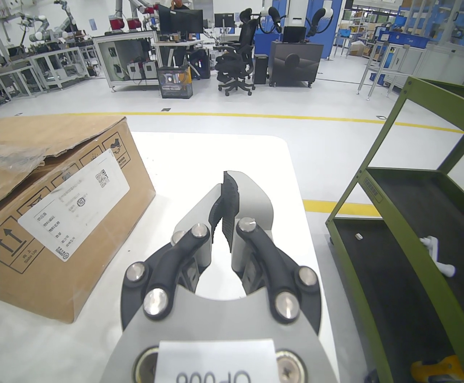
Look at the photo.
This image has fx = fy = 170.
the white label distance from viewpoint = 7 inches
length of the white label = 5 inches
